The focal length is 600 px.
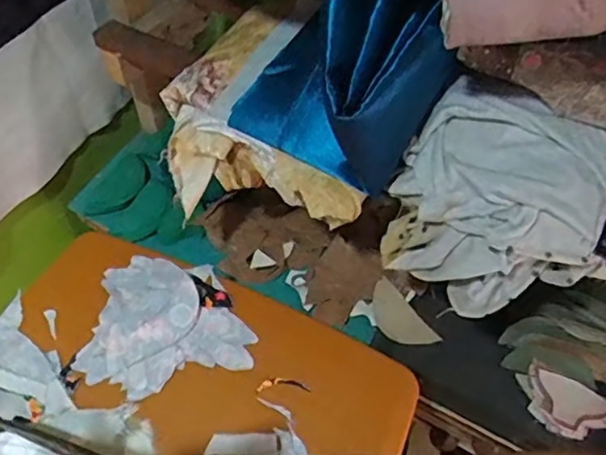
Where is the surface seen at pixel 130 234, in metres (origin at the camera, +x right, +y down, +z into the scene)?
(-0.256, 0.010, 0.874)

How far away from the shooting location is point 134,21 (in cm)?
83.6

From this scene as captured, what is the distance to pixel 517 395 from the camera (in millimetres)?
746

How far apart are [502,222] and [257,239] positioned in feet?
1.333

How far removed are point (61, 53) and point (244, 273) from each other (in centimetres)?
42.0

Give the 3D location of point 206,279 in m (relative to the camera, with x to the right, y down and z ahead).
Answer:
(-0.120, 0.064, 0.734)

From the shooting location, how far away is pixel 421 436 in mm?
1128

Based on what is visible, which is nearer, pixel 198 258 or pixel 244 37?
pixel 244 37

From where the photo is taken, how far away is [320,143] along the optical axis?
59.5cm

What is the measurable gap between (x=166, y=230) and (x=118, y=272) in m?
0.152

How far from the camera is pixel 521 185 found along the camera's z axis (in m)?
0.520

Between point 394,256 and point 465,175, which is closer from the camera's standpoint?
point 465,175

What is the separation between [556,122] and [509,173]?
70mm

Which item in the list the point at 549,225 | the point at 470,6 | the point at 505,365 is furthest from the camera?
the point at 505,365

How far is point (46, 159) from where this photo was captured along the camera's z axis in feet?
2.975

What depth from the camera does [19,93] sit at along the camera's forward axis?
0.820m

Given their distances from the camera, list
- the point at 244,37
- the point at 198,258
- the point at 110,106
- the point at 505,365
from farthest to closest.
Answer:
the point at 110,106, the point at 198,258, the point at 505,365, the point at 244,37

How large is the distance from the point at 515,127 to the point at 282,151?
0.222 metres

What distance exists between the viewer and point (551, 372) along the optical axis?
29.42 inches

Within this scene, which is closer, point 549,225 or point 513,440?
point 549,225

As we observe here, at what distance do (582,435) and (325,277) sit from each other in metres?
0.369

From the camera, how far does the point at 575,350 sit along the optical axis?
0.750 m

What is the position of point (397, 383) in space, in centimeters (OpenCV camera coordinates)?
(10.4, 17.2, 66.3)
